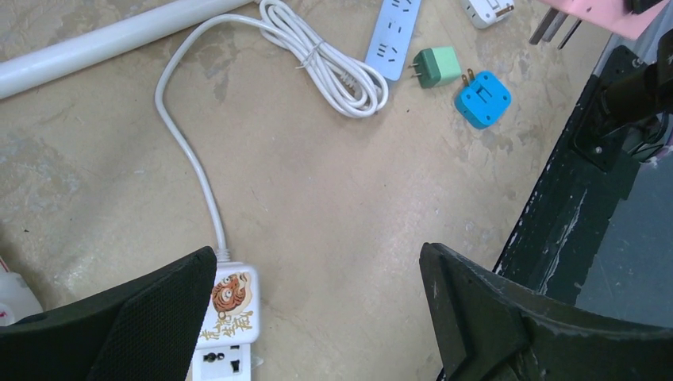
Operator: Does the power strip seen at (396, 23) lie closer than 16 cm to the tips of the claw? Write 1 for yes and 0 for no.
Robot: 0
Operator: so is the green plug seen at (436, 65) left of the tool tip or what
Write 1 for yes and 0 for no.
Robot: 0
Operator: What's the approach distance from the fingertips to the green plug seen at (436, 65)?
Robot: 298 mm
